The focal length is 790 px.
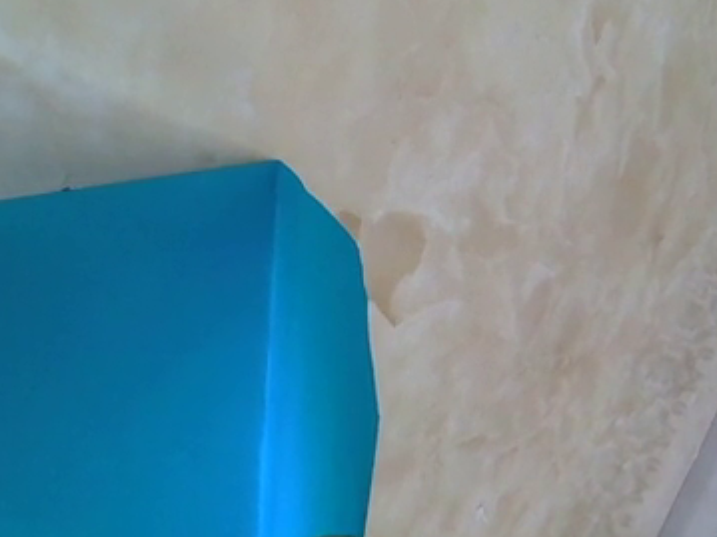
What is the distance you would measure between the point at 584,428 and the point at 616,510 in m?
0.162

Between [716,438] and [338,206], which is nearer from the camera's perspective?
[338,206]

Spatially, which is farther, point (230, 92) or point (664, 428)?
point (664, 428)

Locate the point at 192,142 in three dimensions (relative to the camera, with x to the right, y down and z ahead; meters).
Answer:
(-0.029, -0.022, 0.136)

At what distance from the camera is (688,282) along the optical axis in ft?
1.428

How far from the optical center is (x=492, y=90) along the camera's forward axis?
0.676 ft

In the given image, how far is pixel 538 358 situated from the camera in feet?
0.980

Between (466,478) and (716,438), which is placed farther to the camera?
(716,438)

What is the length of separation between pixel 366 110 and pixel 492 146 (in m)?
0.059

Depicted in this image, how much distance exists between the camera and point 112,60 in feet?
0.389

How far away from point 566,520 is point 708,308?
18.0 centimetres

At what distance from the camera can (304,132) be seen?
15.6 centimetres

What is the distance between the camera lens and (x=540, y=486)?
358 millimetres

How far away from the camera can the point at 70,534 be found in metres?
0.139

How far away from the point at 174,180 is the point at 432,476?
0.534ft

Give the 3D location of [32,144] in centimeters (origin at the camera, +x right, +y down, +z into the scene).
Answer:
(-4.7, -1.8, 11.3)

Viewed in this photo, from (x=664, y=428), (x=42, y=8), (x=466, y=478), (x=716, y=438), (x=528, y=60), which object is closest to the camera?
(x=42, y=8)

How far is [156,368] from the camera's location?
143mm

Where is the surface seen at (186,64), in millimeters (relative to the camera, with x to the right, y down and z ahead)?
(-28, -33, 129)

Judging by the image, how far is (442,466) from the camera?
0.871 ft

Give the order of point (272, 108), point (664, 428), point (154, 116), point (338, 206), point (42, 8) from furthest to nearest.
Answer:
point (664, 428)
point (338, 206)
point (272, 108)
point (154, 116)
point (42, 8)

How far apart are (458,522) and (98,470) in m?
0.186

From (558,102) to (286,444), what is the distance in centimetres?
13.3
